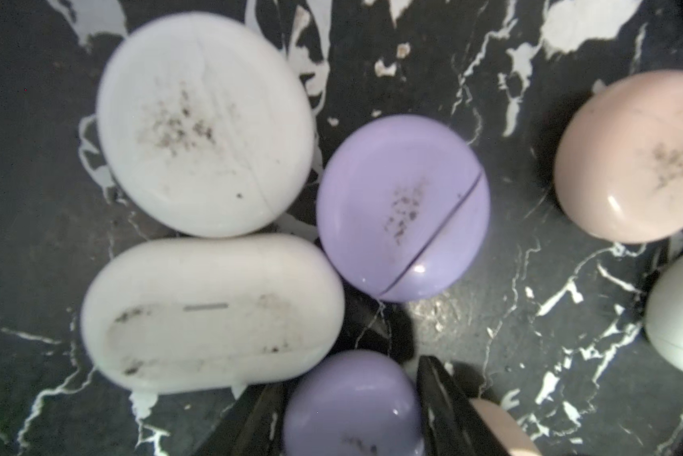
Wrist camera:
the pink case located at (644, 159) left/right from fingers (centimetres; count right as positive): 8
depth to the purple case located at (352, 417) (centimetres): 7
Up/down (gripper camera) from the gripper's centerline to the pink case located at (644, 159): up
